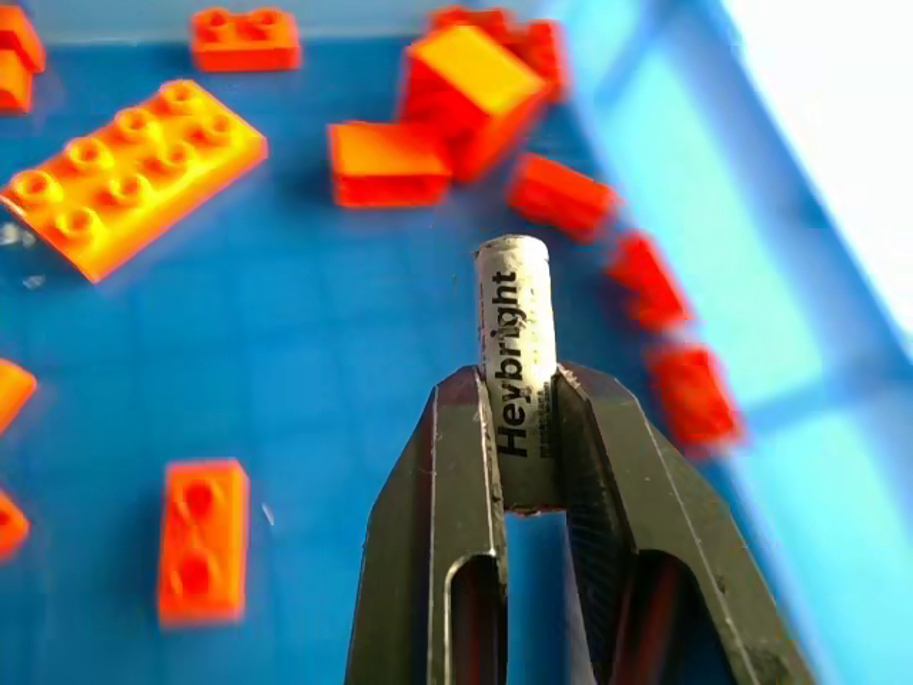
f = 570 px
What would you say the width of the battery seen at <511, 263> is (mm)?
12 millimetres
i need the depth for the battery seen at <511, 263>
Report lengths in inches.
4.0 inches
